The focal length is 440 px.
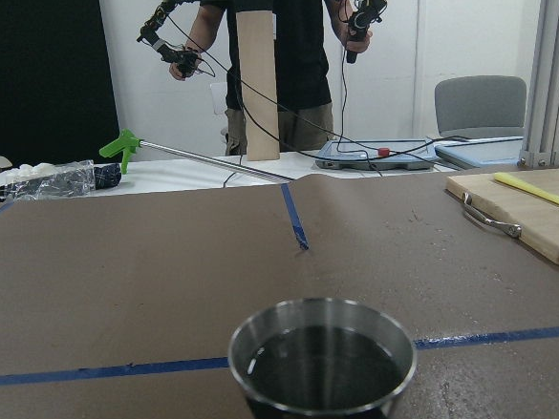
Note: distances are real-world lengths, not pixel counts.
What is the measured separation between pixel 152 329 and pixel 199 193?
0.335 metres

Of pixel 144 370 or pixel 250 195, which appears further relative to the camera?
pixel 250 195

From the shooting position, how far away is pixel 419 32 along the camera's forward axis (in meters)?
2.452

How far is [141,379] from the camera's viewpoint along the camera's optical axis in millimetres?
279

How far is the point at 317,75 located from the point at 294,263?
1253 mm

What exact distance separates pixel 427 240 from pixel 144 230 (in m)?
0.313

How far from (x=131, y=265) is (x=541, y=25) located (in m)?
0.614

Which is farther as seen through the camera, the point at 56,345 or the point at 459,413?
the point at 56,345

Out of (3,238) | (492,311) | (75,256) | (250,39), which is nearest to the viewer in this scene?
(492,311)

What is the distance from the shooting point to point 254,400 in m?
0.144

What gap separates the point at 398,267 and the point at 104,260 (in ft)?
0.941

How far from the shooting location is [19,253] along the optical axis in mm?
472

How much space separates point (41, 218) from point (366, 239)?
41.6 cm

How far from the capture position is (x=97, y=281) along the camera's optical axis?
40.5 centimetres

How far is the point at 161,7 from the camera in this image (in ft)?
4.145

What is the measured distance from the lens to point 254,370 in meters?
0.161

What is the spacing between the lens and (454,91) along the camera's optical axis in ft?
6.981

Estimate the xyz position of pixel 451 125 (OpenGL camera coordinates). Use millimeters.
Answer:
(837, 410, -2172)

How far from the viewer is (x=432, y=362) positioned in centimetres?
28.0

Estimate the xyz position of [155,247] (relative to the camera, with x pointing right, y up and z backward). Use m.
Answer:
(-0.131, -0.040, -0.468)

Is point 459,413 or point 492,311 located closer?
point 459,413

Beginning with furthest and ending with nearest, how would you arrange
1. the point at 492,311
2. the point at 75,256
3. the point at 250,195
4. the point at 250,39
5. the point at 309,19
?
the point at 309,19 > the point at 250,39 > the point at 250,195 > the point at 75,256 > the point at 492,311

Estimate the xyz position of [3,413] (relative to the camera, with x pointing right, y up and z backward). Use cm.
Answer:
(-16.1, -11.9, -25.6)
